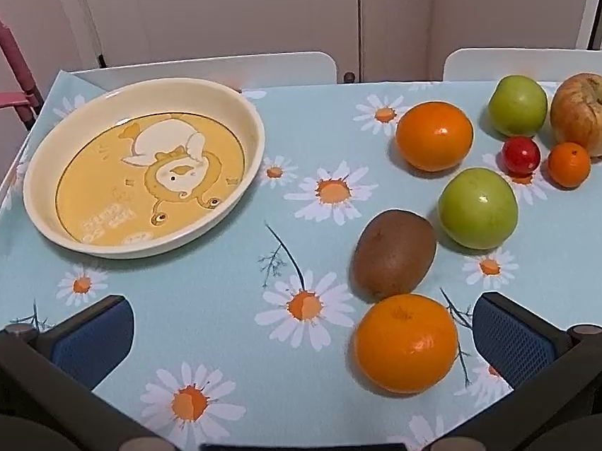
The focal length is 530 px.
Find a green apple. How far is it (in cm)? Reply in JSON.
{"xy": [477, 208], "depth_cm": 32.9}
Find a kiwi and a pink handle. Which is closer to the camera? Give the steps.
Kiwi: at (393, 254), depth: about 32.2 cm
Pink handle: at (15, 57), depth: about 57.6 cm
Compare the depths: 32.2 < 57.6
Answer: kiwi
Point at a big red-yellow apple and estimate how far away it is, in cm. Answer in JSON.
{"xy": [590, 114], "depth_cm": 37.5}
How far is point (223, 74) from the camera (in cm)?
49.2
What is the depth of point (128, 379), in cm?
30.1
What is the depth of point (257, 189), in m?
0.414
